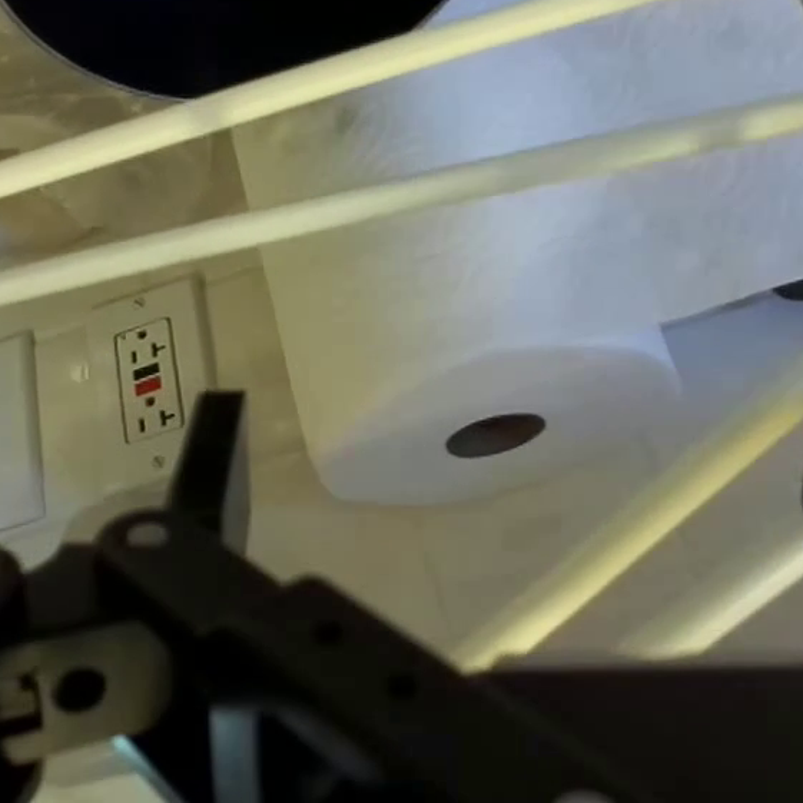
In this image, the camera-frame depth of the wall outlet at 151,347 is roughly 58.6 centimeters.
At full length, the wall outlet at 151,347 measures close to 11.0 centimeters.
